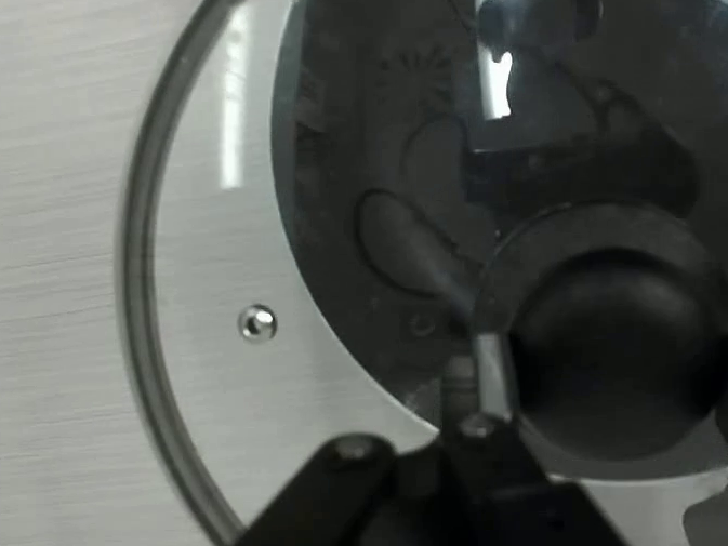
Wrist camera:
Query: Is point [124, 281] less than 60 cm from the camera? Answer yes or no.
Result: Yes
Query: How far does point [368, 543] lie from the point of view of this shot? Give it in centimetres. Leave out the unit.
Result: 11
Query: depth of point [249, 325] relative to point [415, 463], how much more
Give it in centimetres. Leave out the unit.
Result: 31
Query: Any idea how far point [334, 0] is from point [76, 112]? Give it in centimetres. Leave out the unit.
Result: 26
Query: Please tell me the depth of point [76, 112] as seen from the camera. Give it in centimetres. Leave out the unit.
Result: 42
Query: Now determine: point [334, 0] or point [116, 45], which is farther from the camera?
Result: point [116, 45]
